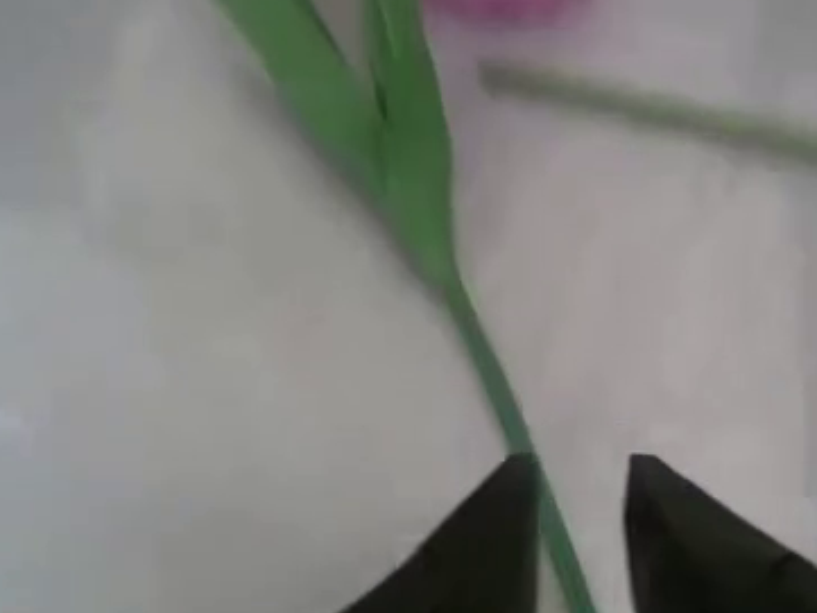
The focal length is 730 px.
depth of the green stem at (503,408)
(Unit: cm) 15.4
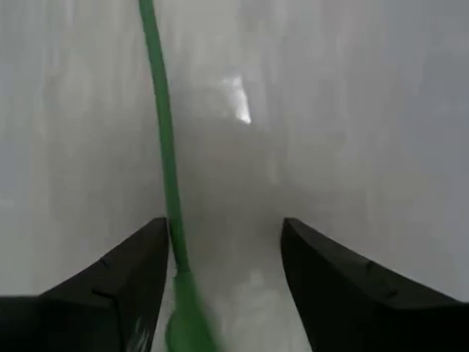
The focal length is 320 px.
depth of the green stem at (162,130)
(Unit: cm) 9.9
